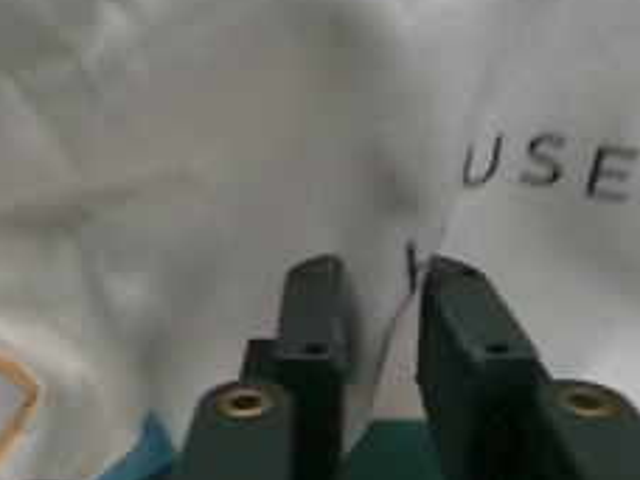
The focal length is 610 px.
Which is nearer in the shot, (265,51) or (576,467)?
(576,467)

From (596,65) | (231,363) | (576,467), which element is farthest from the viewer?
(231,363)

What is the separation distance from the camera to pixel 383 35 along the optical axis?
92mm

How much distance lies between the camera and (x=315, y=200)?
0.370 ft

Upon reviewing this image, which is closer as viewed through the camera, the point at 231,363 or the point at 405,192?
the point at 405,192

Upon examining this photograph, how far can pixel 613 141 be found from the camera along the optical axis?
0.399 feet

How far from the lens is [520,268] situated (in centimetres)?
13.4

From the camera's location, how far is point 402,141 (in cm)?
9.6

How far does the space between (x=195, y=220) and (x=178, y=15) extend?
0.143 feet

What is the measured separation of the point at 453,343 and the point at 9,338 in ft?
0.47

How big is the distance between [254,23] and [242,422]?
63 millimetres

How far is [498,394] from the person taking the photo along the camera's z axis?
0.246ft

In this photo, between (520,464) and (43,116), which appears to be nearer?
(520,464)

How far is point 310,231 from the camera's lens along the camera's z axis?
118 mm

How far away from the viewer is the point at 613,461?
60 mm

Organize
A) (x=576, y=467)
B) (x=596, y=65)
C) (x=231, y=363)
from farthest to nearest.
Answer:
1. (x=231, y=363)
2. (x=596, y=65)
3. (x=576, y=467)

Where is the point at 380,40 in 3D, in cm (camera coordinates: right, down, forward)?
(0.9, -3.0, 9.2)

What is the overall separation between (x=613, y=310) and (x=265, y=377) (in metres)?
0.09

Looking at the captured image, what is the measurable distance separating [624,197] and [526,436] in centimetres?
7.5

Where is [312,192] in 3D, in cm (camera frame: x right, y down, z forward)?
(-0.1, -0.9, 11.2)

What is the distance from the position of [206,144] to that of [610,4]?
0.251 feet

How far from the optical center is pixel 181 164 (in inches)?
4.82

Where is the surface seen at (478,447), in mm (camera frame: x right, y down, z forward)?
(20, 26, 75)
